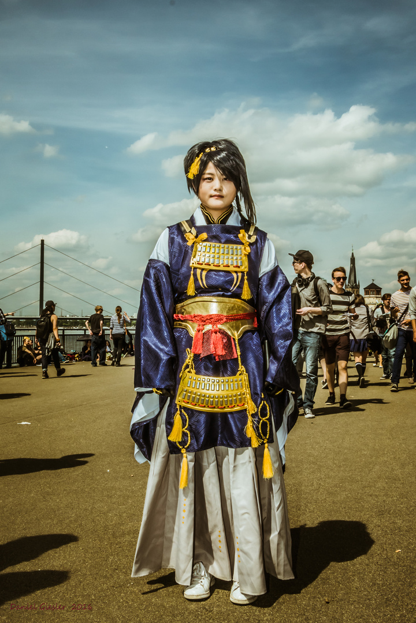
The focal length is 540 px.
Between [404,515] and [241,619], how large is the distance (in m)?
1.70

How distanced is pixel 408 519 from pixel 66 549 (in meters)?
2.23

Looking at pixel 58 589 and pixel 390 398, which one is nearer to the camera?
pixel 58 589

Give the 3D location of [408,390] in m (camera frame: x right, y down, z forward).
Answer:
(3.80, 1.49, 10.16)

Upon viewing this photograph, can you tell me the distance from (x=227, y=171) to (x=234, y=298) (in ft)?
2.31

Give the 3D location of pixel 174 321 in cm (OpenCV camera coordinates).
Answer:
(-18, 5, 289)

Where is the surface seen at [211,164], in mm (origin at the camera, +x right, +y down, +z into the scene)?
(17, -804, 2922)

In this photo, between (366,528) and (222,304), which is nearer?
(222,304)

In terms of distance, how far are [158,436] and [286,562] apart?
0.91m

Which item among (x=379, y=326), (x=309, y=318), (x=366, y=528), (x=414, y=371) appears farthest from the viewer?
(x=379, y=326)

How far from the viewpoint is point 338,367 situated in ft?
26.8

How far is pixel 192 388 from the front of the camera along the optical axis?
2734 millimetres

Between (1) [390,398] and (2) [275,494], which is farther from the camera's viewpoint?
(1) [390,398]

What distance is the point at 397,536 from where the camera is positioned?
3334 mm

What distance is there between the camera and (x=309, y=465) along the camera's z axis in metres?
4.93

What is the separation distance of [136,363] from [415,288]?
692 centimetres

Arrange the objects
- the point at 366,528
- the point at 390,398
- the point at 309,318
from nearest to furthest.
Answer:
the point at 366,528 → the point at 309,318 → the point at 390,398

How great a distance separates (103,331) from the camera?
16734 millimetres

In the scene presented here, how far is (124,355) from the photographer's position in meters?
23.0

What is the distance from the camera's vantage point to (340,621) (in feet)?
7.95

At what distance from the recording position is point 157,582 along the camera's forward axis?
2.84 meters

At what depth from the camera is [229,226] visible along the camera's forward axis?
2891mm

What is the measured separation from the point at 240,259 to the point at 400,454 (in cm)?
342
